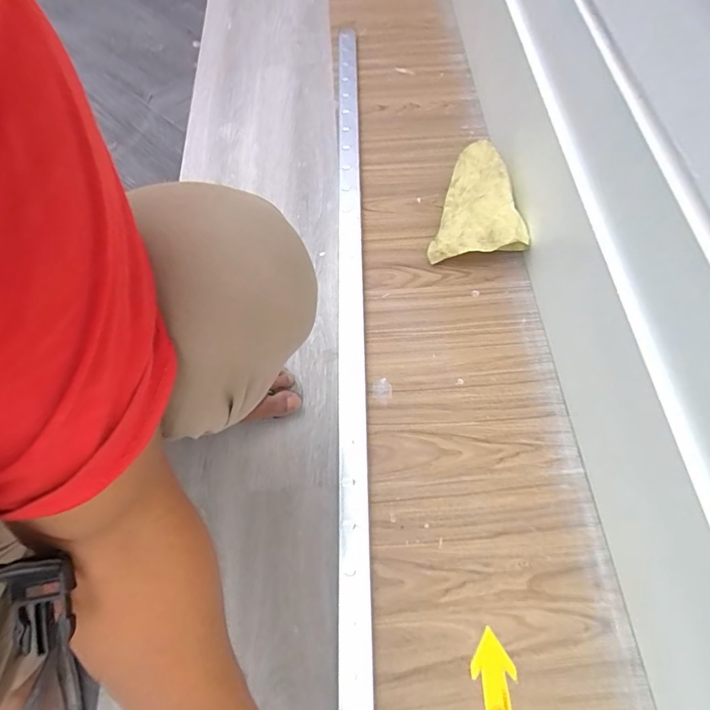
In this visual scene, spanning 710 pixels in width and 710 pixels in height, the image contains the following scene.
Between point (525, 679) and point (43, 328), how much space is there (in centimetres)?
57.4

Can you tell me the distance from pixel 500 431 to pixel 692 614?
343 millimetres

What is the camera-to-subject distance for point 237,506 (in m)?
0.552

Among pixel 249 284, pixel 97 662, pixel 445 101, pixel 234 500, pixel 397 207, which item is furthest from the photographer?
pixel 445 101

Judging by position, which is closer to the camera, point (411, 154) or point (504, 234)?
point (504, 234)

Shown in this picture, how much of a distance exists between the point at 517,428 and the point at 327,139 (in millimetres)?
622

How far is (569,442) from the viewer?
0.577 metres

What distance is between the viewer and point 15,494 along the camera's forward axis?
0.177m

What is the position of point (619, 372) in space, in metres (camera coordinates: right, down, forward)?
(0.403, 0.026, 0.651)

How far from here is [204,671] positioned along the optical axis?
0.291 meters

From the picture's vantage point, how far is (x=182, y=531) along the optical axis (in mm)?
274

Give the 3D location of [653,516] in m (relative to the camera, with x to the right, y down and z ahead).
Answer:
(0.436, 0.236, 0.623)

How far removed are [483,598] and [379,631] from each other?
0.421 ft

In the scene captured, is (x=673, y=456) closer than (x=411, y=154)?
Yes

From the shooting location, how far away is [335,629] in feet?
1.631

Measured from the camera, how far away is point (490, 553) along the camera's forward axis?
1.723 ft

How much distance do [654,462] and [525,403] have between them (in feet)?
0.714

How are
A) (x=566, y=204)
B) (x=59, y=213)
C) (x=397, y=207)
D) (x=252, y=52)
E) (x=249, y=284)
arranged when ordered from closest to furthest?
(x=59, y=213), (x=249, y=284), (x=566, y=204), (x=397, y=207), (x=252, y=52)

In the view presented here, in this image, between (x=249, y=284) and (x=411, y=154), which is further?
(x=411, y=154)

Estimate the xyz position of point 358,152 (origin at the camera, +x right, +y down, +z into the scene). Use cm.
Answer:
(0.7, -36.9, 78.0)

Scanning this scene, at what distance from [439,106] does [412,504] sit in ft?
2.495

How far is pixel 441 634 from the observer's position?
491 mm

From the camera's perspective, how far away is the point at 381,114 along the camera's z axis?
855mm
